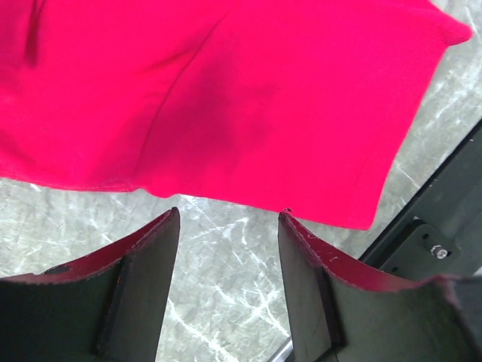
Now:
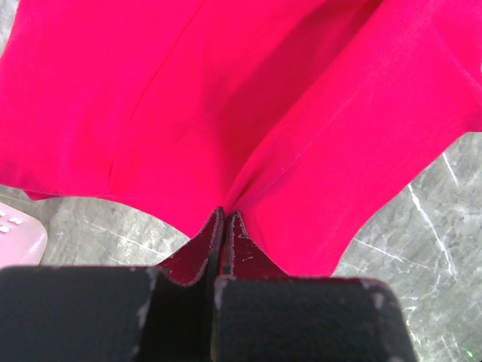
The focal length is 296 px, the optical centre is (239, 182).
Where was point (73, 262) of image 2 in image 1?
out of view
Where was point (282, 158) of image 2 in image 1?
out of view
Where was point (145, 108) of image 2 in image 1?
out of view
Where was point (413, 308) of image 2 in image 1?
[246, 220]
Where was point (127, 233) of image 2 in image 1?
out of view
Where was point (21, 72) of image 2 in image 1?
out of view
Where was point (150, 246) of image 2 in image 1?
out of view
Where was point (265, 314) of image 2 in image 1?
on the gripper
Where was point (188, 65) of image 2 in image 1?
out of view
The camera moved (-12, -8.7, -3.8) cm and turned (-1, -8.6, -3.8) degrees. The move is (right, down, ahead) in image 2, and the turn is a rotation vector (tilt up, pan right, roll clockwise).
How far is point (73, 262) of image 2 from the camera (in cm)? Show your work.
Match in image 1: out of view, so can't triangulate
Depth ≈ 22.7 cm
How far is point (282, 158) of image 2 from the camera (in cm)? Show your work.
Match in image 1: out of view, so can't triangulate
Depth ≈ 17.7 cm
